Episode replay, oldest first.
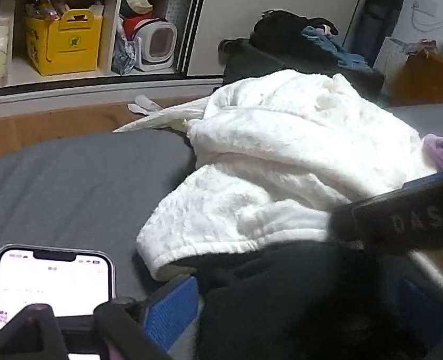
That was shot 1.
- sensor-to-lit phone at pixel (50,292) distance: 0.20 meters
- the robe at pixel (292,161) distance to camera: 0.23 meters
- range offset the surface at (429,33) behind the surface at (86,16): 0.41 meters
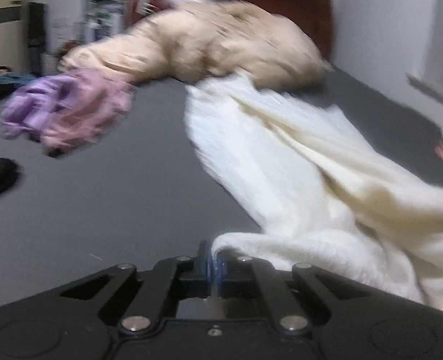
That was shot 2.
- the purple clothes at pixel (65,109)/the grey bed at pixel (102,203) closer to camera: the grey bed
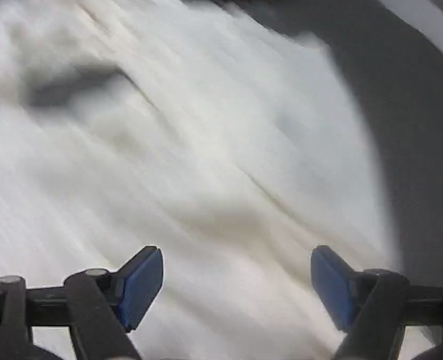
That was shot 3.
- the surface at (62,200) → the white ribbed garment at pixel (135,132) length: 0.09 meters
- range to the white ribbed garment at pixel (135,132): 0.29 meters
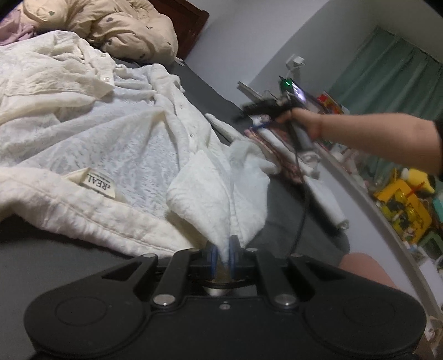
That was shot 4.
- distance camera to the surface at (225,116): 0.75 meters
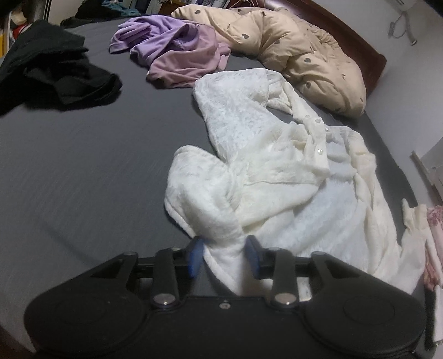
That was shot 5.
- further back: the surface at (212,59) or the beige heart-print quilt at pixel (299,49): the beige heart-print quilt at pixel (299,49)
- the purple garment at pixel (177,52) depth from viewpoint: 0.28 meters
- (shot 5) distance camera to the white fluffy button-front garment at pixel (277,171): 0.22 meters
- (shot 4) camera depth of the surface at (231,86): 1.24 meters
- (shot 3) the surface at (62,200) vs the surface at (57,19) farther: the surface at (57,19)
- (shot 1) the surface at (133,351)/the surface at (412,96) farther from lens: the surface at (412,96)
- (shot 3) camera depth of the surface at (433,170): 0.47 meters
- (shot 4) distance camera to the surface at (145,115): 0.25 meters
